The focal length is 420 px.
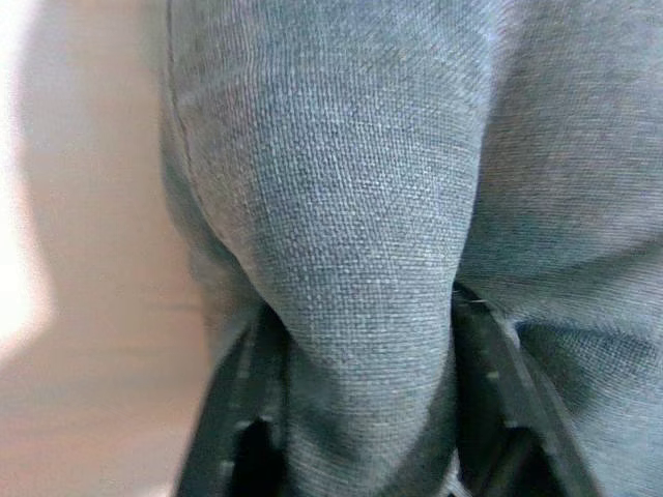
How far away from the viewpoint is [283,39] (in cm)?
6.5

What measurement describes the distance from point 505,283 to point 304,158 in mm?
55

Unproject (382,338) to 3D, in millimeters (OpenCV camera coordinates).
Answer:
(7, 14, 65)

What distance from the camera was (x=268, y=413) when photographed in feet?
0.208

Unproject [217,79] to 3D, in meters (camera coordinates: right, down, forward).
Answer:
(-0.019, -0.028, 0.070)

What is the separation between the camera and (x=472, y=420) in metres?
0.071

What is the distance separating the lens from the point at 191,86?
7.4 centimetres

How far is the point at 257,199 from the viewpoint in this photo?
6.6 centimetres

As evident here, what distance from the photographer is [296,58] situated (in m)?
0.064

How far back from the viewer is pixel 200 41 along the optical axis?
72mm

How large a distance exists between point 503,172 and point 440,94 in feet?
0.072

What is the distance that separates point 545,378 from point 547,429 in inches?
0.43

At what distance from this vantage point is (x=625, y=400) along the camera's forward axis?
0.093 meters

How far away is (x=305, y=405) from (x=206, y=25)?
6.7 cm

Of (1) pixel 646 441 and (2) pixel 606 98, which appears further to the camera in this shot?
(1) pixel 646 441

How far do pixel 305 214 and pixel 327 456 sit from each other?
0.040 metres

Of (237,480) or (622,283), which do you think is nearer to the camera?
(237,480)

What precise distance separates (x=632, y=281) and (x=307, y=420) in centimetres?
7.0

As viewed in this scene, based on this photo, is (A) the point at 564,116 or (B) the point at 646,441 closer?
(A) the point at 564,116

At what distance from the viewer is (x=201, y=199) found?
0.077 meters

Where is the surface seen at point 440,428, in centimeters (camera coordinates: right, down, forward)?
(1.9, 3.1, 7.3)
